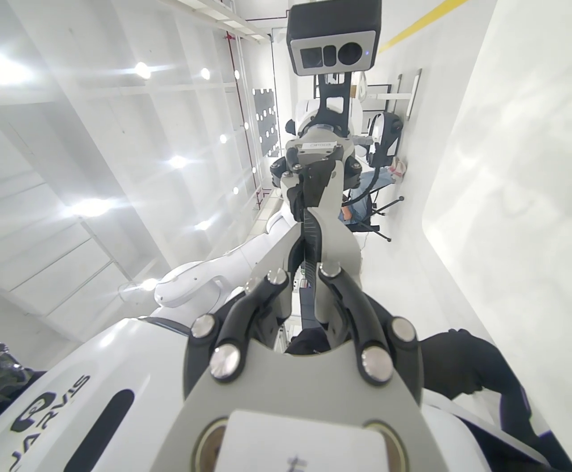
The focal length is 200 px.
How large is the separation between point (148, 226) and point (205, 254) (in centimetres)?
157.2

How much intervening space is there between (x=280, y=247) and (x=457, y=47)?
233.6cm

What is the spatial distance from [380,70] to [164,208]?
4929mm

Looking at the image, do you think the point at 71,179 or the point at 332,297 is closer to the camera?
the point at 332,297

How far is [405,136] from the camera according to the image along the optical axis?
2516 mm

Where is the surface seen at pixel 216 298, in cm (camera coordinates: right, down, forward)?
(-21.4, 19.0, 48.6)

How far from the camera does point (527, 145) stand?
0.244 m

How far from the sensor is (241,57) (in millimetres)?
6001

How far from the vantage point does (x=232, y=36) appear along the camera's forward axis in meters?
5.857

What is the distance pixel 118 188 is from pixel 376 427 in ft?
14.785

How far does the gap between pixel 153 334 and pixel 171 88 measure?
17.382 feet

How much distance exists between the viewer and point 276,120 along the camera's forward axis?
21.843 ft

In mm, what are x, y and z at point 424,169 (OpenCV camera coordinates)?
(1227, -518, 2003)

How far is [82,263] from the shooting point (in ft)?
9.956

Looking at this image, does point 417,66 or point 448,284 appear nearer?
point 448,284

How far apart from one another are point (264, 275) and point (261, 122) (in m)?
7.544

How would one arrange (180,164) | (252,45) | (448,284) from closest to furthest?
(448,284) → (180,164) → (252,45)

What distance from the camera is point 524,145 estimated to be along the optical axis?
24.8 centimetres

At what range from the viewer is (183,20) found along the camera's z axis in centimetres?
428.4

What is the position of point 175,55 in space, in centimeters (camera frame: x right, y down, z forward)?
(-266.5, -345.4, 416.3)

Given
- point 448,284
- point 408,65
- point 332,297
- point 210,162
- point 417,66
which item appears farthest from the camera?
point 210,162

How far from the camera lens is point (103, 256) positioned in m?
3.289

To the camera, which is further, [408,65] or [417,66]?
[408,65]
